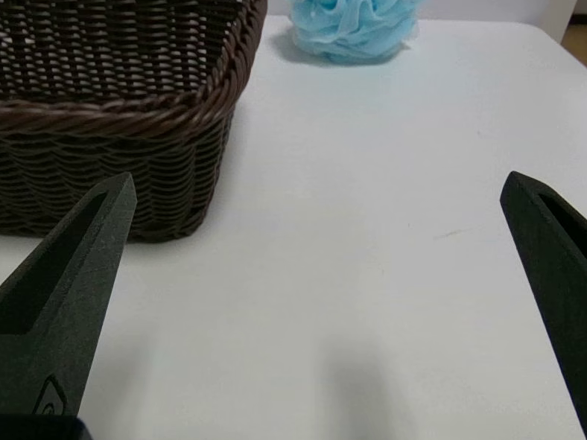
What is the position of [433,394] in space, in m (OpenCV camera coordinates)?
(0.061, 0.076, 0.215)

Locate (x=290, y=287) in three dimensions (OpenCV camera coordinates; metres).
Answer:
(-0.002, 0.036, 0.259)

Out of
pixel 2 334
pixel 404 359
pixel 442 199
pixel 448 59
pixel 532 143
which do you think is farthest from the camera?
pixel 448 59

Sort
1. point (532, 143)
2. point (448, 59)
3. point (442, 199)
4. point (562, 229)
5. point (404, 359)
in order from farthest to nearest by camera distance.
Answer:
point (448, 59) > point (532, 143) > point (442, 199) > point (404, 359) > point (562, 229)

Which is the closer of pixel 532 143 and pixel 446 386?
pixel 446 386

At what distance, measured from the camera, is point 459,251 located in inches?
11.33

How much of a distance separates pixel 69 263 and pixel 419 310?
19.6cm

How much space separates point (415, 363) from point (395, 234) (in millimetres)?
91

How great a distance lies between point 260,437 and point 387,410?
55 mm

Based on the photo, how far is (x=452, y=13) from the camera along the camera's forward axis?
611mm

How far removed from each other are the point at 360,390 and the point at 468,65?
1.323ft

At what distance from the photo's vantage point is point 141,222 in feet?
0.861

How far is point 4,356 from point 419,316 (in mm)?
209

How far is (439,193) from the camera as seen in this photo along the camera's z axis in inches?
13.00

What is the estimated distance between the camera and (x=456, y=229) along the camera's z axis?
0.302m

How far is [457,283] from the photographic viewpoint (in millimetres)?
268

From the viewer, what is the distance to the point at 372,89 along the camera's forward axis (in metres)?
0.448

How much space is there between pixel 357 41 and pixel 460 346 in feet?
1.089

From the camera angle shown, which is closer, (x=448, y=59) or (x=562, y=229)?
(x=562, y=229)

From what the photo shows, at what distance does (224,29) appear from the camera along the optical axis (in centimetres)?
35.2

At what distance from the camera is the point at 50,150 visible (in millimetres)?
211

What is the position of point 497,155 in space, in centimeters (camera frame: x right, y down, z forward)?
(15.4, -4.8, 37.1)

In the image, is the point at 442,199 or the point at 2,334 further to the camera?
the point at 442,199
